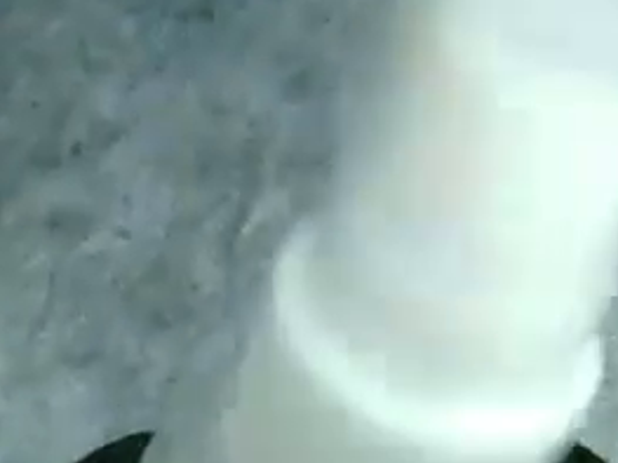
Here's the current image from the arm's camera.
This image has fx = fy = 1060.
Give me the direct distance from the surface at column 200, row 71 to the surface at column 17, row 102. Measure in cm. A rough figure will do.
3 centimeters

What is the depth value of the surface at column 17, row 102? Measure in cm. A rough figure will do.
16 centimeters

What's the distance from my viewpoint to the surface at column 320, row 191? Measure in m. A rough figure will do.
0.16 meters

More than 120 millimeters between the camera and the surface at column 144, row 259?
yes

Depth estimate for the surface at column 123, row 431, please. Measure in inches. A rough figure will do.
7 inches

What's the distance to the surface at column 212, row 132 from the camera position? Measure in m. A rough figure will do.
0.16 meters

